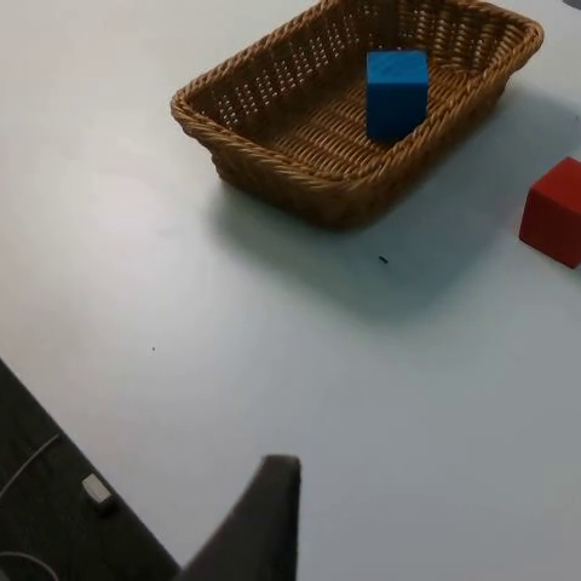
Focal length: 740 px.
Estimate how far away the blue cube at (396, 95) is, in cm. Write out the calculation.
Real size ≈ 4.8 cm
Opposite edges: (367, 95), (426, 95)
Apparent size = 426 - 367 = 59 px
Distance from the camera = focal length × real size / apparent size = 740 × 4.8 / 59 = 60.2 cm
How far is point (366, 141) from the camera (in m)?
0.635
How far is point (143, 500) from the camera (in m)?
0.428
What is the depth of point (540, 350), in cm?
49.3
